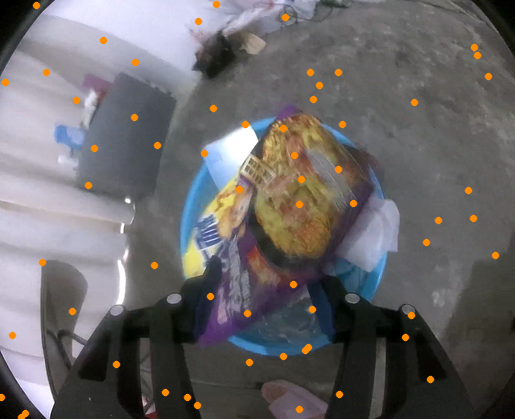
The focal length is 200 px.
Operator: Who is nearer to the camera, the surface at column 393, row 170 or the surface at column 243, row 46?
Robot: the surface at column 393, row 170
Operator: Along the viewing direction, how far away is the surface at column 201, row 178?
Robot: 22 cm
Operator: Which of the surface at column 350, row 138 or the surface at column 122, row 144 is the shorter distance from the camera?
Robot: the surface at column 350, row 138
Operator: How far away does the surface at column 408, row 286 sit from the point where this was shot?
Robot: 24 cm
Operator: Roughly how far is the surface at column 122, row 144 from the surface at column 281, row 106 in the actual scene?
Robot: 67 cm
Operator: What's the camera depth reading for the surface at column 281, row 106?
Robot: 44 cm
